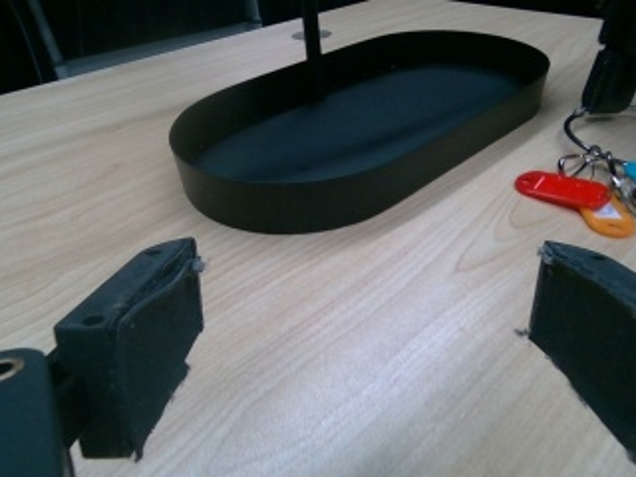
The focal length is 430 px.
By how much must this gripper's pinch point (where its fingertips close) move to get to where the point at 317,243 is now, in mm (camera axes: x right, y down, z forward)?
(-12, -5, 103)

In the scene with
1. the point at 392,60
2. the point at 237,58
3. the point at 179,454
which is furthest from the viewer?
the point at 237,58

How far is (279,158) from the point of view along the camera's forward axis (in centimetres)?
28.7

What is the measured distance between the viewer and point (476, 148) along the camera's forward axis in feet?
0.882

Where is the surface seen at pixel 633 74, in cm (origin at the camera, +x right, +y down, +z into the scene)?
(20.2, -10.5, 27.1)

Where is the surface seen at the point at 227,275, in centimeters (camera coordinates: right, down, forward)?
(-4.2, 1.7, 20.3)

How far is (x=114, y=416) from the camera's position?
0.067m

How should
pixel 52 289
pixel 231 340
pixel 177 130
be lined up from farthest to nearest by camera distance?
pixel 177 130 > pixel 52 289 > pixel 231 340

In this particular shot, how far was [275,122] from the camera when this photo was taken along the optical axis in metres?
0.328

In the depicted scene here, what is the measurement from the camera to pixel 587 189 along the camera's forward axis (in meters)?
0.222

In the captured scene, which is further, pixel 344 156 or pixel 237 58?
pixel 237 58

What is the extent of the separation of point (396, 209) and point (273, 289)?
0.083m

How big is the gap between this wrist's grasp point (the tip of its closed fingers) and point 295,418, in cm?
6.5

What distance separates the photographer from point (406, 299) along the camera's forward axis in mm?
183

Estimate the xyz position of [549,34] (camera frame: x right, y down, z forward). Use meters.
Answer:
(0.256, -0.226, 0.470)

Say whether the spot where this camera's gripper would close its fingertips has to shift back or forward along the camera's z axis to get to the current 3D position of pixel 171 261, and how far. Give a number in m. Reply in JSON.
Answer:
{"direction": "back", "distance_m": 0.029}

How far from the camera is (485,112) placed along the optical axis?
25.7 cm

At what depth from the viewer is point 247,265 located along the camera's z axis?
20.8 centimetres

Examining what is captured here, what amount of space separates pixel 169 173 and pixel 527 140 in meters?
0.238

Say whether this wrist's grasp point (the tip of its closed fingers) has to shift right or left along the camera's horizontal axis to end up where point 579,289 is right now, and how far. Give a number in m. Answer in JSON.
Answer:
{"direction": "right", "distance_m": 0.037}

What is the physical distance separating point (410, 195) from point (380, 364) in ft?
0.368

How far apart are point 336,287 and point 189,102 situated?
0.268m

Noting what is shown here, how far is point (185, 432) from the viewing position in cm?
14.5

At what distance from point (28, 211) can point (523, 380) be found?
27.9cm

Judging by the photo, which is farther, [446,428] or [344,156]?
[344,156]

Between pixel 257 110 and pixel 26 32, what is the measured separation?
1666 mm

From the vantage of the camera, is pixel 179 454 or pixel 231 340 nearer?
pixel 179 454
